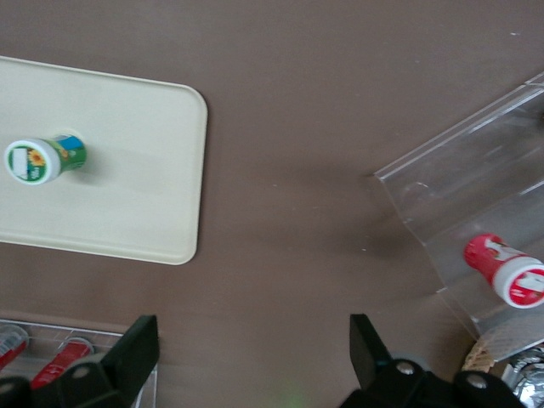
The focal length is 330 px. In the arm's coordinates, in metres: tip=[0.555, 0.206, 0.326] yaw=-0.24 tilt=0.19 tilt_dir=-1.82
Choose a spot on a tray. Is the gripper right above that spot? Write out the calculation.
Tray: pixel (144, 204)
Spot straight below the gripper: (269, 169)
Offset right in the image ~ -0.189 m
Offset up in the image ~ -0.047 m
Image right, in the arm's axes = (cos(yaw), sin(yaw)) = (cos(-0.24), sin(-0.24)) = (0.971, -0.238)
Image up, in the arm's axes = (-sin(yaw), cos(yaw)) = (0.238, 0.971)
Move = offset right * image right + offset up * image up = -0.189 * (0.971, -0.238) + (-0.047) * (0.238, 0.971) = (-0.195, -0.001) m
Goal = tip + move = (0.555, 0.206) + (-0.195, -0.001) = (0.360, 0.205) m
Length of the move = sqrt((-0.195)**2 + (-0.001)**2) = 0.195 m
Lined up (within 0.02 m)? 0.195 >= 0.02, so no
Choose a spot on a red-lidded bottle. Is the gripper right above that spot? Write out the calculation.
Red-lidded bottle: pixel (507, 270)
Spot straight below the gripper: (269, 169)
Offset right in the image ~ 0.250 m
Offset up in the image ~ -0.080 m
Image right, in the arm's axes = (cos(yaw), sin(yaw)) = (cos(-0.24), sin(-0.24)) = (0.971, -0.238)
Image up, in the arm's axes = (-sin(yaw), cos(yaw)) = (0.238, 0.971)
Move = offset right * image right + offset up * image up = 0.250 * (0.971, -0.238) + (-0.080) * (0.238, 0.971) = (0.224, -0.137) m
Goal = tip + move = (0.555, 0.206) + (0.224, -0.137) = (0.779, 0.069) m
Length of the move = sqrt(0.224**2 + (-0.137)**2) = 0.263 m
Lined up (within 0.02 m)? 0.263 >= 0.02, so no
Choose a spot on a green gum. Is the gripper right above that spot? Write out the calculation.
Green gum: pixel (44, 158)
Spot straight below the gripper: (269, 169)
Offset right in the image ~ -0.262 m
Offset up in the image ~ 0.039 m
Image right, in the arm's axes = (cos(yaw), sin(yaw)) = (cos(-0.24), sin(-0.24)) = (0.971, -0.238)
Image up, in the arm's axes = (-sin(yaw), cos(yaw)) = (0.238, 0.971)
Move = offset right * image right + offset up * image up = -0.262 * (0.971, -0.238) + 0.039 * (0.238, 0.971) = (-0.245, 0.100) m
Goal = tip + move = (0.555, 0.206) + (-0.245, 0.100) = (0.310, 0.306) m
Length of the move = sqrt((-0.245)**2 + 0.100**2) = 0.265 m
Lined up (within 0.02 m)? 0.265 >= 0.02, so no
